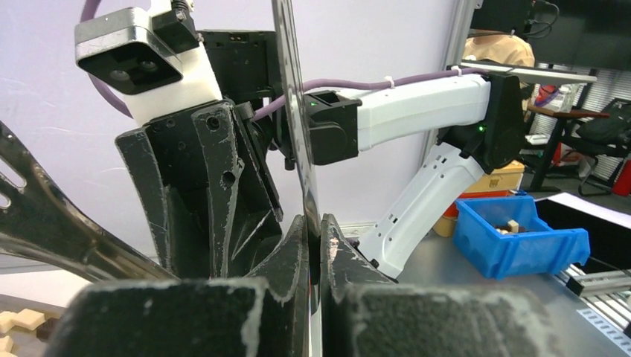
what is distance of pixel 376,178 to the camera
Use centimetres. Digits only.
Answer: 77.5
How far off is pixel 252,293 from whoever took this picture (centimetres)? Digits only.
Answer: 3.4
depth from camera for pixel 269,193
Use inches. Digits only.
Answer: 8.8
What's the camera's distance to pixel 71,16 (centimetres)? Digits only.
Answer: 51.0
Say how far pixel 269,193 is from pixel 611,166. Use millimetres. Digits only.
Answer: 3572
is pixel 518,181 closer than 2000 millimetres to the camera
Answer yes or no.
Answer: Yes.
